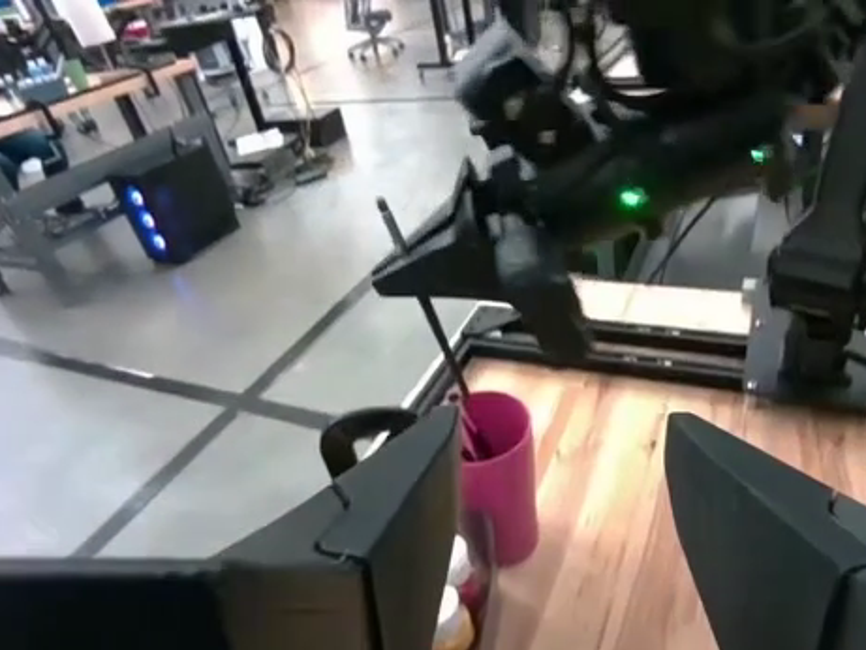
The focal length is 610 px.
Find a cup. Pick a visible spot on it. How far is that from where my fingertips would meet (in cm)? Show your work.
Where the fingertips would meet: at (567, 450), depth ≈ 11.0 cm
Cup: at (500, 476), depth ≈ 42.0 cm
Ahead = object depth - fingertip depth = 42.0 - 11.0 = 31.0 cm
Right of the fingertips ≈ -1.7 cm
Down from the fingertips ≈ 7.2 cm
Distance = √(ahead² + right² + down²) = √(31.0² + (-1.7)² + 7.2²) = 31.9 cm
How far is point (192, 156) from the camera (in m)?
3.186
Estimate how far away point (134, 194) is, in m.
2.972
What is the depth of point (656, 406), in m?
0.616
